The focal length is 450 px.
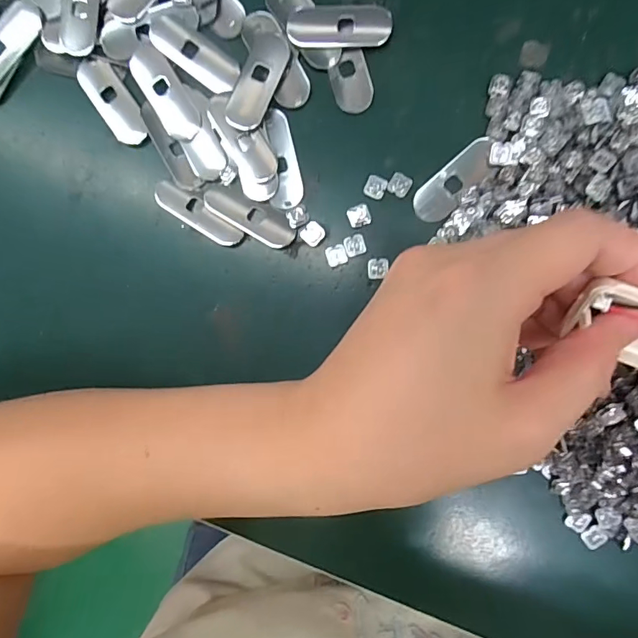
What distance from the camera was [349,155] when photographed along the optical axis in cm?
22.7

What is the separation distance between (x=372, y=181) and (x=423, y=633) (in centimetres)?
23.9

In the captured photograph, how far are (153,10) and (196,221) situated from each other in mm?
107

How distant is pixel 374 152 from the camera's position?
226 millimetres

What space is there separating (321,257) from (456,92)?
10.4 cm

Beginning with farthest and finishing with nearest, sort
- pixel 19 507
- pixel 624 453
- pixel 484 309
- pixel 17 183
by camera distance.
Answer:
pixel 17 183 → pixel 624 453 → pixel 19 507 → pixel 484 309

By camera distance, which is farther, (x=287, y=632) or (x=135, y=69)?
(x=135, y=69)

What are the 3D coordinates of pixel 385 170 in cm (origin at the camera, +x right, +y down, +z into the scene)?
(3.3, -7.4, 22.5)

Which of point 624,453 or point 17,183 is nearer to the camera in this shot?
point 624,453

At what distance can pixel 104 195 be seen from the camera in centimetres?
24.0

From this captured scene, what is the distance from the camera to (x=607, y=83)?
0.212m

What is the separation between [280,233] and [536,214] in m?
0.124

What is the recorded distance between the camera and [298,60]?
224 mm

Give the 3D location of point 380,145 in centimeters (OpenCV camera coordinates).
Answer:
(3.1, -8.7, 22.6)

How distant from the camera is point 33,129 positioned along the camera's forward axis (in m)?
0.241

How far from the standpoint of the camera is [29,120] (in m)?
0.242

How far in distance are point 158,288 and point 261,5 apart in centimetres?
15.2

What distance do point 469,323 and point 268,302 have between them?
0.441 feet

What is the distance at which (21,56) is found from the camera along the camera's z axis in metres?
0.237

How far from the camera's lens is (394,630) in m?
0.234

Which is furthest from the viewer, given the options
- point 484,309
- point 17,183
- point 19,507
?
point 17,183

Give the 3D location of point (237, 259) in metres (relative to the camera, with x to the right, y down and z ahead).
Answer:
(-0.042, -0.031, 0.233)

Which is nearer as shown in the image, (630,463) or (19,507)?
(19,507)
